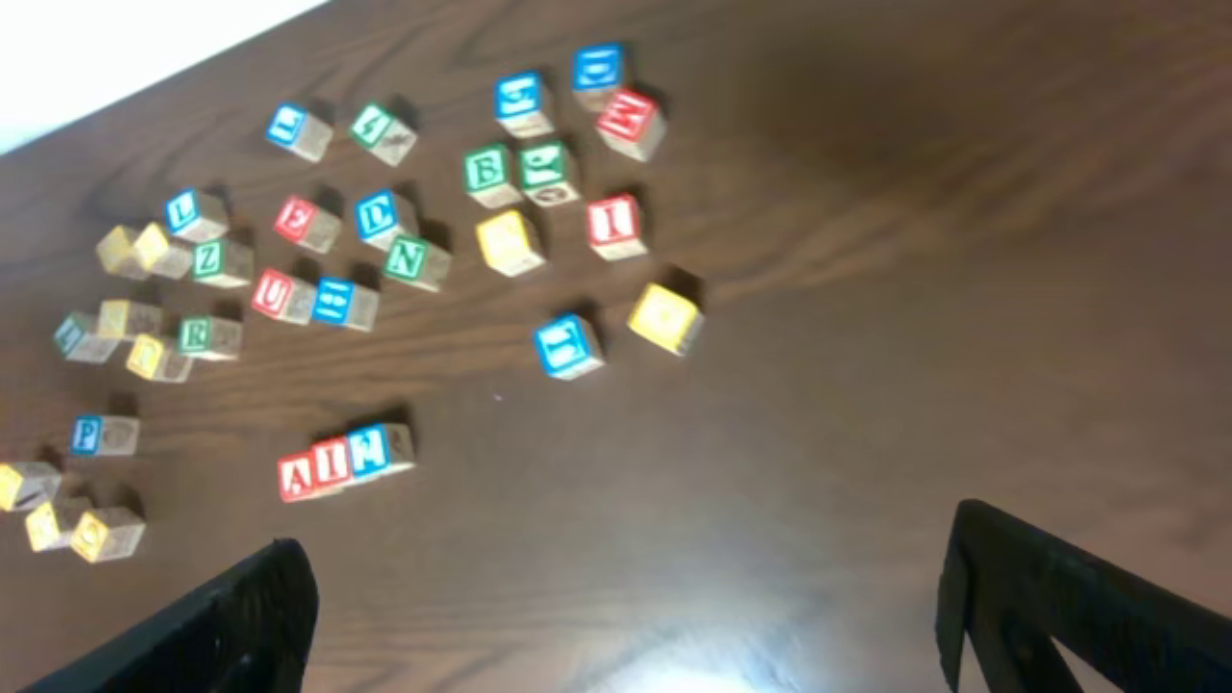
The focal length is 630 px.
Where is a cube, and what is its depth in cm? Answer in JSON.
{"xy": [630, 124], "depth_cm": 39.8}
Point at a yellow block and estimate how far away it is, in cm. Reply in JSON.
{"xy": [665, 316], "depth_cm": 37.3}
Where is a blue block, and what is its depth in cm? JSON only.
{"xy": [601, 58], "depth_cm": 41.1}
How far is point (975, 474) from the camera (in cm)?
34.1
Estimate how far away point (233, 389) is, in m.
0.497
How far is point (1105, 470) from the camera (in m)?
0.324
